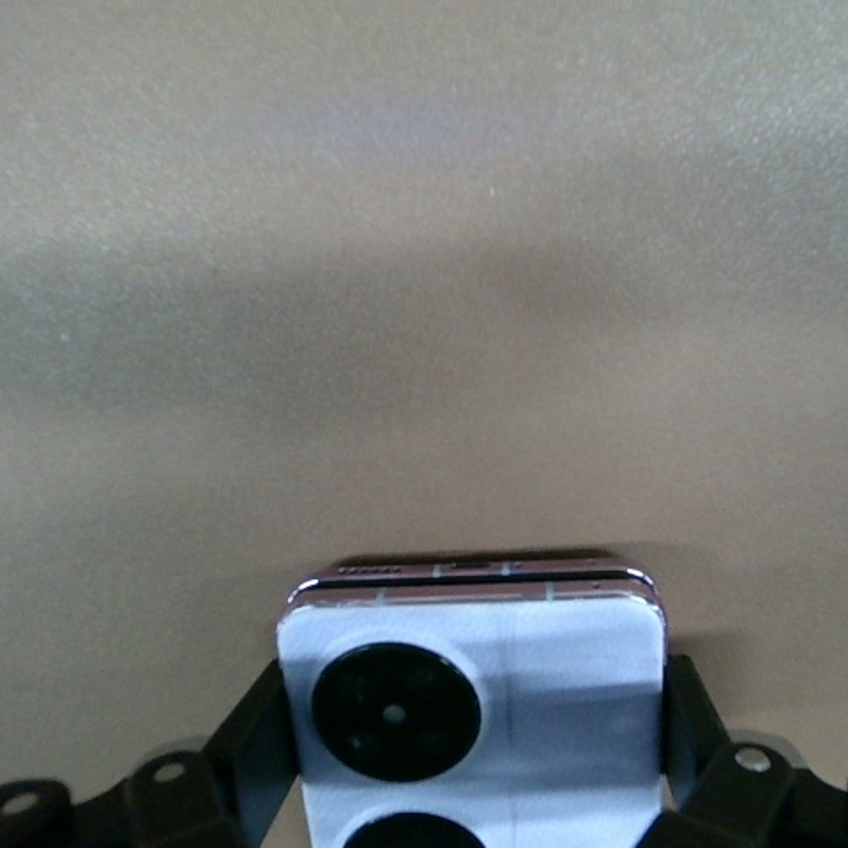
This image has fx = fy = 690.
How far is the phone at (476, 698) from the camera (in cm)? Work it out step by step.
Real span ≈ 7.1 cm
Edges: (290, 698), (661, 698)
Span in the image = 661 − 290 = 371 px
Depth = focal length × real span / span in the image = 690 × 7.1 / 371 = 13.2 cm
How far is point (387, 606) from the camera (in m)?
0.126
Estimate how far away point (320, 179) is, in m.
0.122
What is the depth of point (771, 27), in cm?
11.6
